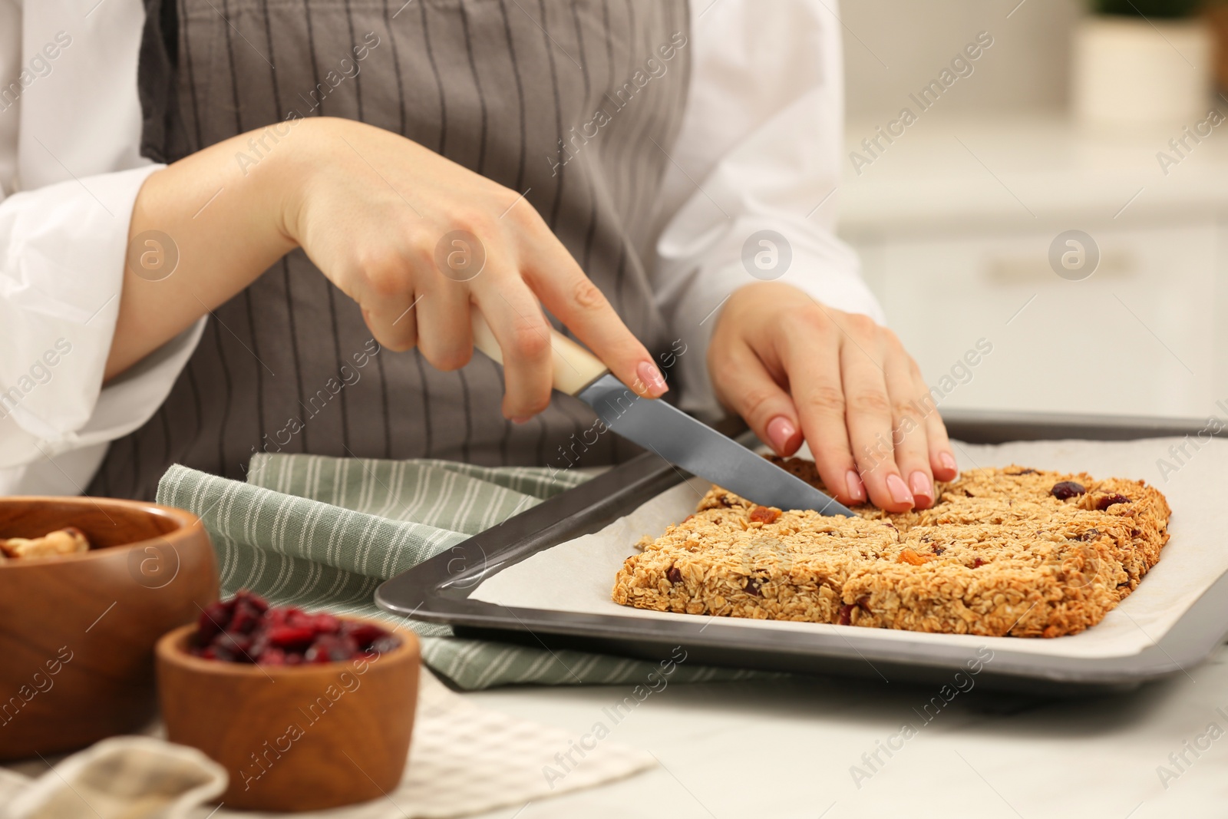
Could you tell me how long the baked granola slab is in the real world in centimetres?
25.8 cm
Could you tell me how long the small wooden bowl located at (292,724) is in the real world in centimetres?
9.0 cm
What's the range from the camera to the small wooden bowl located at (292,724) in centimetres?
66.1 cm
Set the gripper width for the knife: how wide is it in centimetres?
2.5 cm
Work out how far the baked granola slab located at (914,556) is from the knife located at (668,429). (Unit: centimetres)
17.8 cm
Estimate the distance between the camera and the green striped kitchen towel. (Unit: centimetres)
89.7 cm
